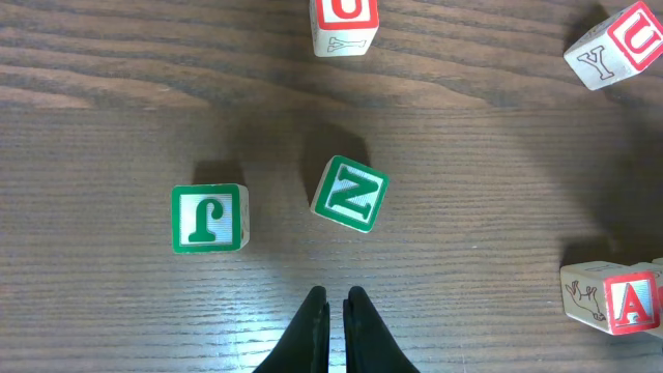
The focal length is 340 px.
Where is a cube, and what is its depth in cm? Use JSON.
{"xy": [210, 206], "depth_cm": 14.9}
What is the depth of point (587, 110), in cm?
20.8
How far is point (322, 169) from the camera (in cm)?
18.7
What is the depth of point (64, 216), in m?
0.170
